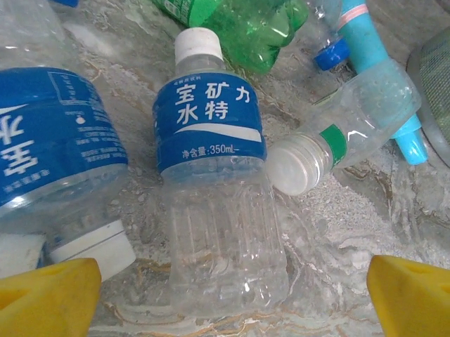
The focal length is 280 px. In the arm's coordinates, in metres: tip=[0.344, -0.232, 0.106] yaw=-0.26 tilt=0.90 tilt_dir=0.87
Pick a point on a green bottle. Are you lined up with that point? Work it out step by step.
Green bottle: at (254, 28)
Spot straight below the gripper: (198, 271)
Error right in the image ≈ 0.035 m
Error up in the image ≈ 0.153 m
Image right, in the arm's axes = (cos(yaw), sin(yaw)) = (cos(-0.26), sin(-0.26)) = (0.966, -0.257)
Image up, in the arm's axes = (-sin(yaw), cos(yaw)) = (0.257, 0.966)
Move = error right × image right + error up × image up = 0.035 × (0.966, -0.257) + 0.153 × (0.257, 0.966) = (0.073, 0.139) m
New position = tip + move = (0.344, -0.232) + (0.073, 0.139) = (0.417, -0.093) m
Length of the move = √(0.073² + 0.139²) = 0.157 m
Lined up (within 0.02 m)? 0.157 ≥ 0.02, so no
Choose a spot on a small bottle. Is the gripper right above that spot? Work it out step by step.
Small bottle: at (228, 269)
Spot straight below the gripper: (198, 271)
Error right in the image ≈ 0.014 m
Error up in the image ≈ 0.001 m
Image right, in the arm's axes = (cos(yaw), sin(yaw)) = (cos(-0.26), sin(-0.26)) = (0.966, -0.257)
Image up, in the arm's axes = (-sin(yaw), cos(yaw)) = (0.257, 0.966)
Move = error right × image right + error up × image up = 0.014 × (0.966, -0.257) + 0.001 × (0.257, 0.966) = (0.014, -0.003) m
New position = tip + move = (0.344, -0.232) + (0.014, -0.003) = (0.358, -0.235) m
Length of the move = √(0.014² + (-0.003)²) = 0.014 m
Lined up (within 0.02 m)? 0.014 < 0.02, so yes
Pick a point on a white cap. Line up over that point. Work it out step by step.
White cap: at (107, 243)
Spot straight below the gripper: (198, 271)
Error right in the image ≈ -0.037 m
Error up in the image ≈ 0.011 m
Image right, in the arm's axes = (cos(yaw), sin(yaw)) = (cos(-0.26), sin(-0.26)) = (0.966, -0.257)
Image up, in the arm's axes = (-sin(yaw), cos(yaw)) = (0.257, 0.966)
Move = error right × image right + error up × image up = -0.037 × (0.966, -0.257) + 0.011 × (0.257, 0.966) = (-0.033, 0.020) m
New position = tip + move = (0.344, -0.232) + (-0.033, 0.020) = (0.311, -0.212) m
Length of the move = √((-0.033)² + 0.020²) = 0.039 m
Lined up already (within 0.02 m)? 0.039 ≥ 0.02, so no
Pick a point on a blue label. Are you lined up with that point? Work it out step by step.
Blue label: at (207, 116)
Spot straight below the gripper: (198, 271)
Error right in the image ≈ -0.002 m
Error up in the image ≈ 0.072 m
Image right, in the arm's axes = (cos(yaw), sin(yaw)) = (cos(-0.26), sin(-0.26)) = (0.966, -0.257)
Image up, in the arm's axes = (-sin(yaw), cos(yaw)) = (0.257, 0.966)
Move = error right × image right + error up × image up = -0.002 × (0.966, -0.257) + 0.072 × (0.257, 0.966) = (0.017, 0.070) m
New position = tip + move = (0.344, -0.232) + (0.017, 0.070) = (0.361, -0.162) m
Length of the move = √(0.017² + 0.070²) = 0.072 m
Lined up (within 0.02 m)? 0.072 ≥ 0.02, so no
